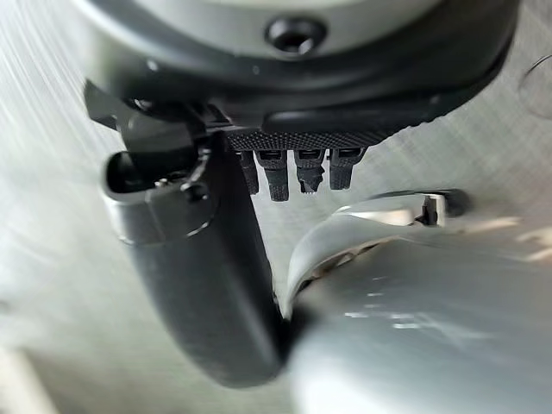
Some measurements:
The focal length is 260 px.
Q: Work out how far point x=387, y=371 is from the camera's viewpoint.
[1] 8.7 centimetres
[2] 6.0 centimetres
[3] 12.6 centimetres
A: [1]
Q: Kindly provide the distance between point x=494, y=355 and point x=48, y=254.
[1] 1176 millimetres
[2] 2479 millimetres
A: [1]
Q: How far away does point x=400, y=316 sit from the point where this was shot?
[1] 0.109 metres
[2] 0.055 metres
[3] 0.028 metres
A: [1]
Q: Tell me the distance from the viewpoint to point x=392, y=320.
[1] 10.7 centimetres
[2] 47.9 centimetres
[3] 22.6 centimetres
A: [1]
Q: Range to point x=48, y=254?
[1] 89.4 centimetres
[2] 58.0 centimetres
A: [1]
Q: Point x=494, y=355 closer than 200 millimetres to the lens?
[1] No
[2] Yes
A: [2]
